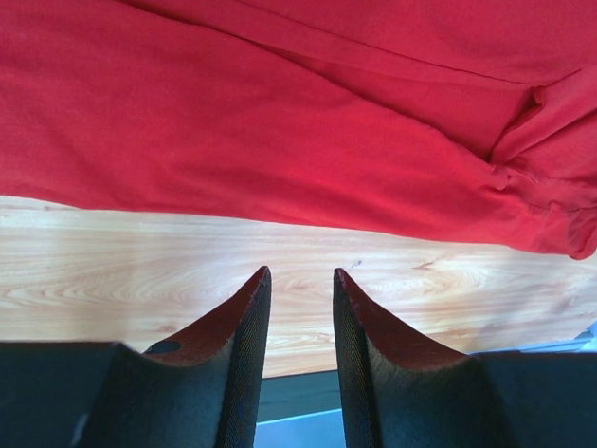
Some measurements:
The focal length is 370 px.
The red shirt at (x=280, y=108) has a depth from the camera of 22.4 cm.
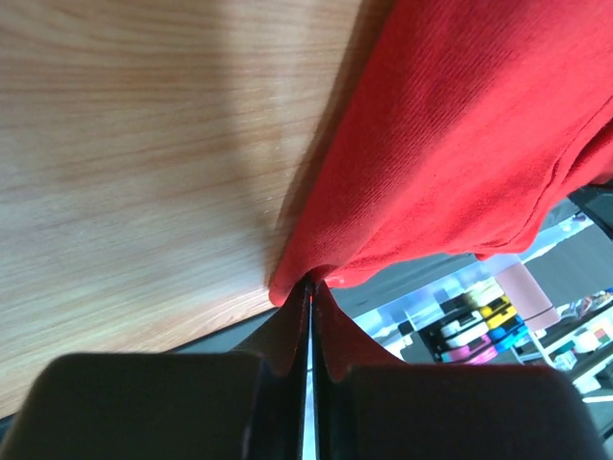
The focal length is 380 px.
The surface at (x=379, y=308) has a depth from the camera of 32.1 cm.
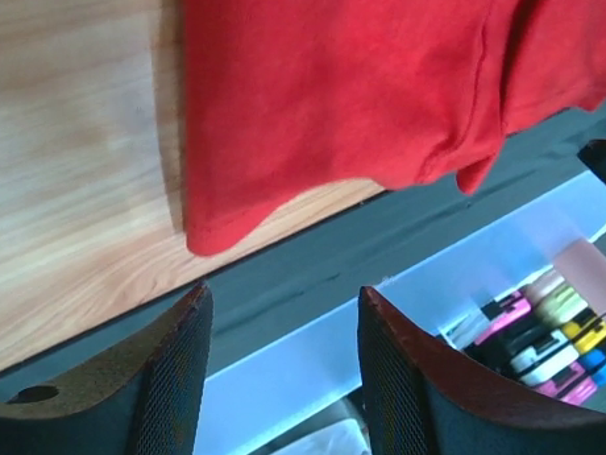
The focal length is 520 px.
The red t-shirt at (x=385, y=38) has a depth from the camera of 14.1 cm.
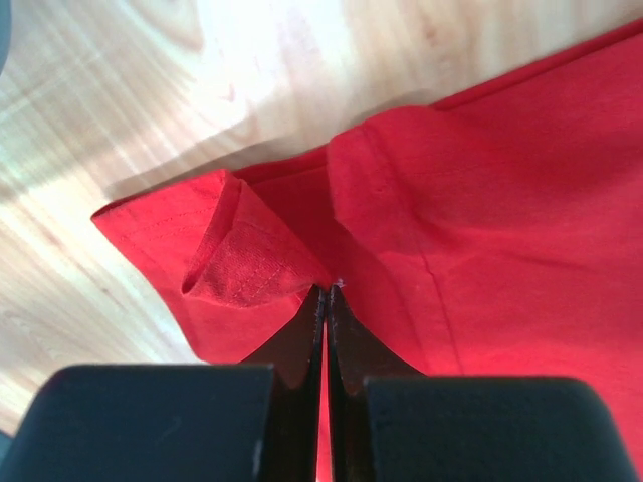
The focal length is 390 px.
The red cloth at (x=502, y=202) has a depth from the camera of 14.2 cm.
